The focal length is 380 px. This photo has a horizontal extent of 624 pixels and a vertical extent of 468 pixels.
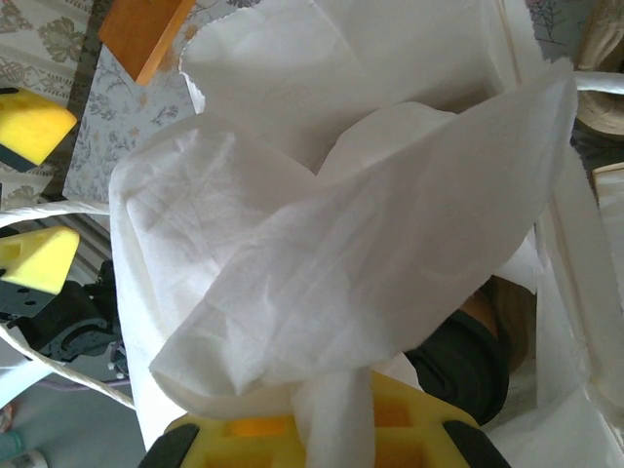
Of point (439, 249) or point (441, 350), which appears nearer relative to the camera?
point (439, 249)

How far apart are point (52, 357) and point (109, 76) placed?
16.16 inches

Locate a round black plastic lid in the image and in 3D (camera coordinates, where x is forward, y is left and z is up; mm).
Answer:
(460,360), at (232, -89, -78)

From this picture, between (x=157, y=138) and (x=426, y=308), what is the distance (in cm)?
6.6

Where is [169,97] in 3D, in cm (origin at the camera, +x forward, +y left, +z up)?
(51.9, 20.0, 18.7)

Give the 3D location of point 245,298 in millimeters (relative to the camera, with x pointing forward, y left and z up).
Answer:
(63, 11, -11)

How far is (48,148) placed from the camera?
280mm

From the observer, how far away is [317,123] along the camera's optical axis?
223mm

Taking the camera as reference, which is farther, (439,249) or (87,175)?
(87,175)

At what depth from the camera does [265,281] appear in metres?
0.062

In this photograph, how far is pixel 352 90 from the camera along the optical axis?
195mm

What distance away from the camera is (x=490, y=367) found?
0.760ft

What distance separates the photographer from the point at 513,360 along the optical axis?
312 millimetres

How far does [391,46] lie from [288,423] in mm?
157

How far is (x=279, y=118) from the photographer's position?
0.652 feet

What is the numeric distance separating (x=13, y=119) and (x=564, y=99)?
314mm

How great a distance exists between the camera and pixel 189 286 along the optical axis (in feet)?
0.245

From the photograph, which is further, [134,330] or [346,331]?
[134,330]
